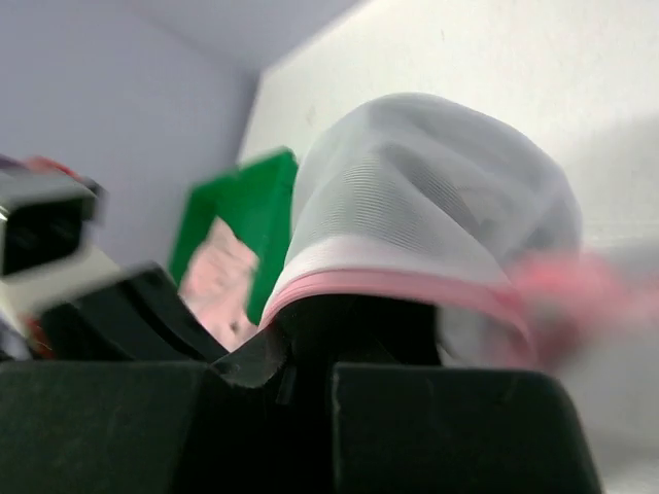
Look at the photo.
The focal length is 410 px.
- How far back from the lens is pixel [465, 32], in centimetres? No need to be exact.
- about 41 centimetres
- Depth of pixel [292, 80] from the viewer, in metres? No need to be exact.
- about 0.72 metres
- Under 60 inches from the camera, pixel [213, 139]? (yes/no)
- yes
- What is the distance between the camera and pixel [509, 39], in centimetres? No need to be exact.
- about 37 centimetres
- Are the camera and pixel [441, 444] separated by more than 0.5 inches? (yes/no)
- yes
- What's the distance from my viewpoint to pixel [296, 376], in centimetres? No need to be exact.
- about 7 centimetres
